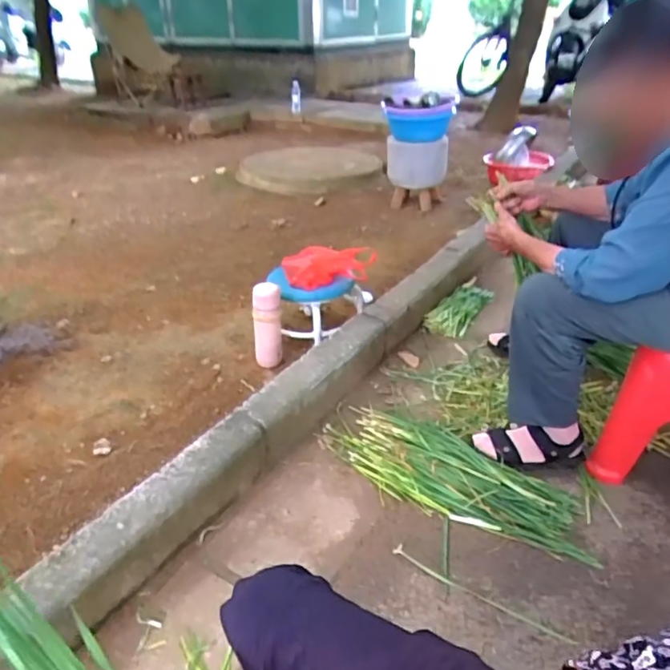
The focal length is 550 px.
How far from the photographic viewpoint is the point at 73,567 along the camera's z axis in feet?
2.781

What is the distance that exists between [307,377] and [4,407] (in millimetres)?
753

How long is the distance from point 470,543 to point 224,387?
75.6 cm

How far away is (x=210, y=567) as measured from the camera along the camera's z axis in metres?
0.992

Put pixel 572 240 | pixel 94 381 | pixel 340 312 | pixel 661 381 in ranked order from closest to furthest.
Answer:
pixel 661 381, pixel 572 240, pixel 94 381, pixel 340 312

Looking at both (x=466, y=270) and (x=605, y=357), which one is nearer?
(x=605, y=357)

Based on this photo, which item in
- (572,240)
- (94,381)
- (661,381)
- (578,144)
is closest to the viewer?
(661,381)

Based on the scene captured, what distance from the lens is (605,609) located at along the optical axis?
0.916 metres

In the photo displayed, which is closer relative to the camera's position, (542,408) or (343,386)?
(542,408)

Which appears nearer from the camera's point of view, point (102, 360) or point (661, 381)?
point (661, 381)

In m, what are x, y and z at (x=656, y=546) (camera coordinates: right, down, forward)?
(0.607, 0.400, 1.032)

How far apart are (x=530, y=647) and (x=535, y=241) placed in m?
0.720

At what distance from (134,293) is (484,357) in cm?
134.6

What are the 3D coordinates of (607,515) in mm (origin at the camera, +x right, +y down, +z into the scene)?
(538, 357, 1082)

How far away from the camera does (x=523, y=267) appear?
1.205 metres

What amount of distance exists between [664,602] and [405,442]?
548 millimetres

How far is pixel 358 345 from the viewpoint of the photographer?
149.2 centimetres

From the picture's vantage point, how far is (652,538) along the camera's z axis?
1046 mm

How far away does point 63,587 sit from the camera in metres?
0.817

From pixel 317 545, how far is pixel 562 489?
522 mm

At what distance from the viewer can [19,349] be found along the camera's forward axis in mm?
1570

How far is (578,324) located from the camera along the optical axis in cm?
99.1

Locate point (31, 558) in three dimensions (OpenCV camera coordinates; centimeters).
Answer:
(-53.5, 39.4, 96.6)
